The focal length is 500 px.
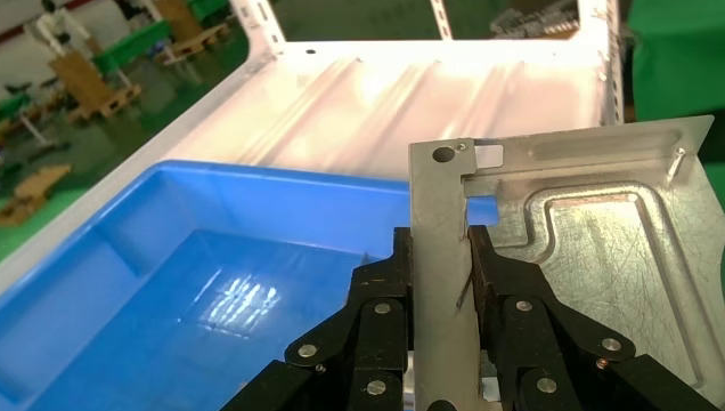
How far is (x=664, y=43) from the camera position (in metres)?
1.184

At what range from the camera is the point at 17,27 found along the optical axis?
478.0cm

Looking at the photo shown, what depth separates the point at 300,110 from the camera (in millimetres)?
681

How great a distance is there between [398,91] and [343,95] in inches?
3.21

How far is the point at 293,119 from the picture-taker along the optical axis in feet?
2.196

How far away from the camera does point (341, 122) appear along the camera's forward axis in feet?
2.074

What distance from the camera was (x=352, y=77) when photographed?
707 millimetres

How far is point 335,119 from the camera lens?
640mm

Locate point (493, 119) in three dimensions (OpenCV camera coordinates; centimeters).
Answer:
(14.2, -9.3, 53.4)

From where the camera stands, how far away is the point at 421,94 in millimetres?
621

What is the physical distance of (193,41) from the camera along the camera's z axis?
15.419 ft

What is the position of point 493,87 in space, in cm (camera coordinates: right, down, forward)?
(15.4, -13.8, 57.8)

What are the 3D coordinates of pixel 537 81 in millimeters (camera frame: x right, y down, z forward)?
(201, -142, 560)
